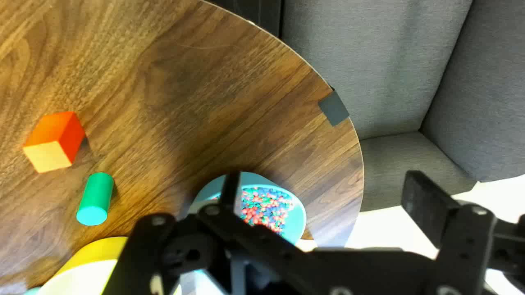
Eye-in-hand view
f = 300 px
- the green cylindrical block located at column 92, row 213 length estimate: 6.5 cm
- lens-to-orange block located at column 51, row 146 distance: 27.2 cm
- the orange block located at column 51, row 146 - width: 6.2 cm
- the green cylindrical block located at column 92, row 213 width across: 3.0 cm
